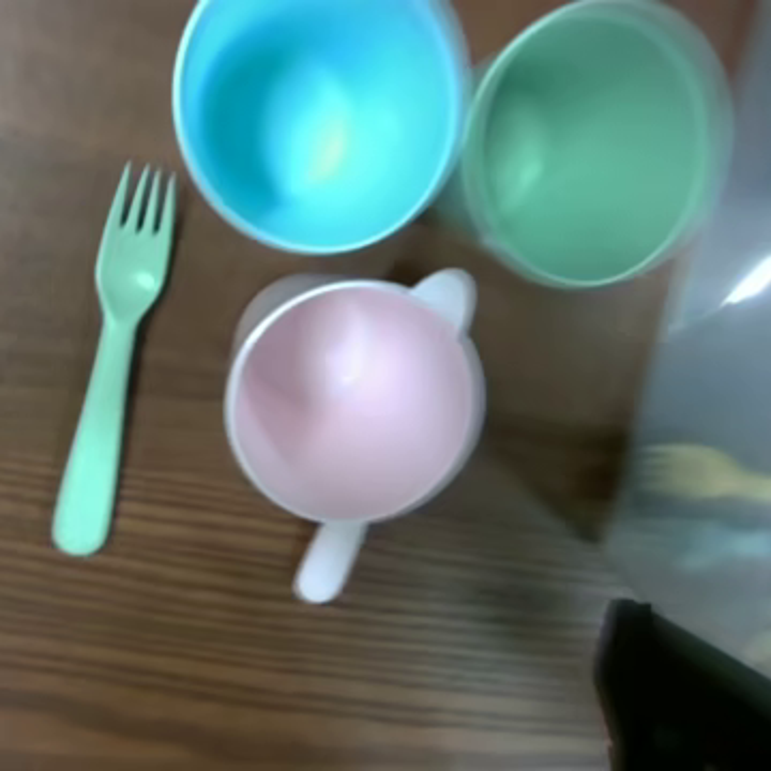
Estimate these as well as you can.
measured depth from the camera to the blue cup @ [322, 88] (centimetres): 24.9
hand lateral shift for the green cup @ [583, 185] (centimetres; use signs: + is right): 10.3
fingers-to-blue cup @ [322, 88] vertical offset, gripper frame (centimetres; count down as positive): -5.9
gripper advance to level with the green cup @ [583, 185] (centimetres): 18.0
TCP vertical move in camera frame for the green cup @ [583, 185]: up
